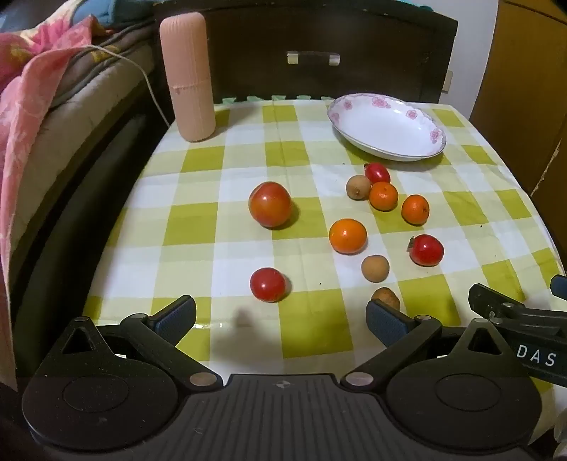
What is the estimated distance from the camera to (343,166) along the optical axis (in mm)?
325

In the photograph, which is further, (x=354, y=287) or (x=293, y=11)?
(x=293, y=11)

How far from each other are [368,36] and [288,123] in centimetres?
22.7

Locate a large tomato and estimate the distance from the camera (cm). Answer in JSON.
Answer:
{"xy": [269, 204], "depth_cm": 23.7}

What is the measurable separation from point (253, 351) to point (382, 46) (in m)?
0.503

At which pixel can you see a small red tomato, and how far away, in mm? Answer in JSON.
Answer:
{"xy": [378, 172], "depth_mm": 291}

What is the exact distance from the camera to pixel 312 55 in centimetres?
36.8

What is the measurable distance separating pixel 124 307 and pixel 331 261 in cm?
19.7

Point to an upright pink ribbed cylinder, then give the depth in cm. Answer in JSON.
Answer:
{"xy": [188, 76], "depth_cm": 27.2}

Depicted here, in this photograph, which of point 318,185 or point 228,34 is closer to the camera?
point 318,185

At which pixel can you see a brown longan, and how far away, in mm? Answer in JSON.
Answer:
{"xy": [358, 188], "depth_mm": 274}

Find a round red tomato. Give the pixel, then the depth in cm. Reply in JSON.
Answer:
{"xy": [268, 284], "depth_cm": 20.2}

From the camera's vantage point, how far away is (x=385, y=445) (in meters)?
0.037

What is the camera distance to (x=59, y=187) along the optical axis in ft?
0.637

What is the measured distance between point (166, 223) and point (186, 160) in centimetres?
11.2

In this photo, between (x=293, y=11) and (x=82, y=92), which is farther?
(x=293, y=11)

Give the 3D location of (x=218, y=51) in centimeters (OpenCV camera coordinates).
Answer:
(-11.2, -32.7, 36.9)

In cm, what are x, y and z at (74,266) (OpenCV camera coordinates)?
(-21.2, 2.8, 20.8)

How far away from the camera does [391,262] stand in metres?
0.241

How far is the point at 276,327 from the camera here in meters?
0.202

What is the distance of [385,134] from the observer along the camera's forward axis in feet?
1.193

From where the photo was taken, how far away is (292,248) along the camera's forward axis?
0.250 metres
